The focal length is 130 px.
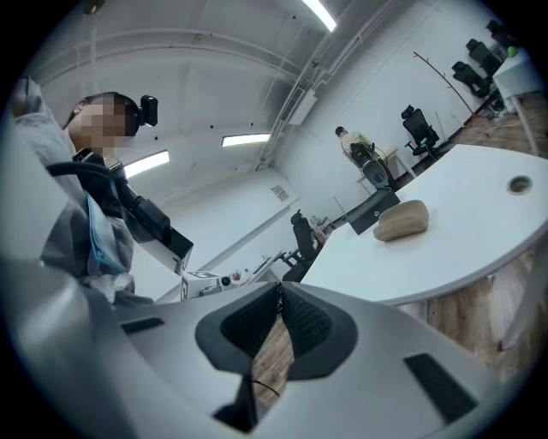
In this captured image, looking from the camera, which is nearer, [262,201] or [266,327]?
[266,327]

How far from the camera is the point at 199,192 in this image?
283.1 cm

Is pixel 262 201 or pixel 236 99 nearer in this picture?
pixel 236 99

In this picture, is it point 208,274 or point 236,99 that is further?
point 236,99

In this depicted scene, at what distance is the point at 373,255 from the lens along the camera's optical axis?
332 mm

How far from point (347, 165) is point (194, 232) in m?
3.902

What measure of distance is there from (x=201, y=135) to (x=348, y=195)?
374.8cm

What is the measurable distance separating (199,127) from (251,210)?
215.7 centimetres

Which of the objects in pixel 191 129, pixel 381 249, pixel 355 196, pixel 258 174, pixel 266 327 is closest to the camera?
pixel 266 327

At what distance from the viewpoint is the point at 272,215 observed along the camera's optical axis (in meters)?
3.444

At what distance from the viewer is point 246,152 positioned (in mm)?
3182

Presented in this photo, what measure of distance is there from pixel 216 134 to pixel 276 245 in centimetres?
283.9

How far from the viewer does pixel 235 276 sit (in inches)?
93.97

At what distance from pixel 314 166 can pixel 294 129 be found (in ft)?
4.107

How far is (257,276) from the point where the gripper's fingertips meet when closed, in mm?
2206

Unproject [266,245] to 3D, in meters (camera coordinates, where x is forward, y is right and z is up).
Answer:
(3.020, -0.253, -0.671)

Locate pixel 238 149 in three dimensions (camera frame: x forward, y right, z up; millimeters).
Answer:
(2942, -975, 1704)

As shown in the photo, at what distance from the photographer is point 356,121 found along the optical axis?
2276 millimetres

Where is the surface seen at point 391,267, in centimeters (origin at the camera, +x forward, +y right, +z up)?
(23.7, 27.5, -12.1)

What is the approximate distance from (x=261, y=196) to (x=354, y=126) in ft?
9.768

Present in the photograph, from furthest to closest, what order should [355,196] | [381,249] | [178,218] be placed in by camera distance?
[355,196], [178,218], [381,249]

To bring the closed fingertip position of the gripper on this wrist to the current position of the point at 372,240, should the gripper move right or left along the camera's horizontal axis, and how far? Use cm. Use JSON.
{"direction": "right", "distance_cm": 35.3}

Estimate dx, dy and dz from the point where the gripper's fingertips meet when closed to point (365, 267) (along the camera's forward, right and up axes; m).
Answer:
(0.214, 0.264, -0.095)

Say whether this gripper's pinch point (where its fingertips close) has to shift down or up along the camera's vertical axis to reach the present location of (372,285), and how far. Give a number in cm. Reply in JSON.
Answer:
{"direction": "down", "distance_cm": 11.1}

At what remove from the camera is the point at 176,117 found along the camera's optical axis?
1.424 m

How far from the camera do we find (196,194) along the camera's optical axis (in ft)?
9.106

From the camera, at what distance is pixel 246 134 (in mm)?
2183
